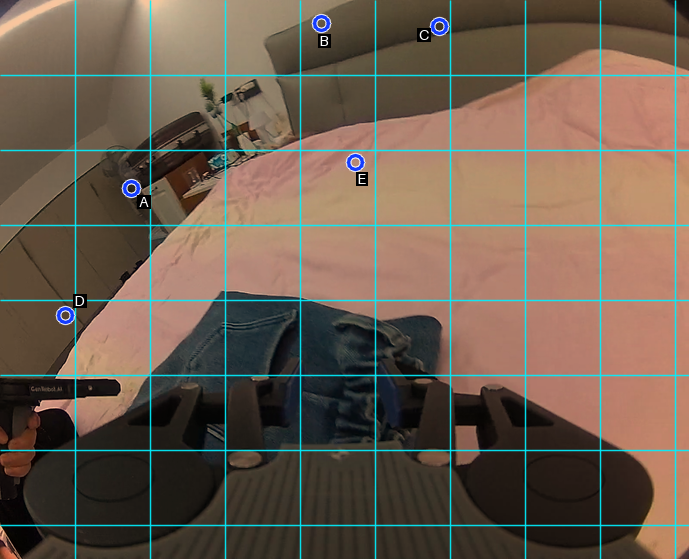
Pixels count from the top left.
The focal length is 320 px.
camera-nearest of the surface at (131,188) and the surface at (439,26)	the surface at (439,26)
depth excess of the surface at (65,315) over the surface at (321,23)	1.050 m
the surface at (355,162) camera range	0.631 m
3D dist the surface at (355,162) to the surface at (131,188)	2.497 m
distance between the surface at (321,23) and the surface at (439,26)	0.446 m
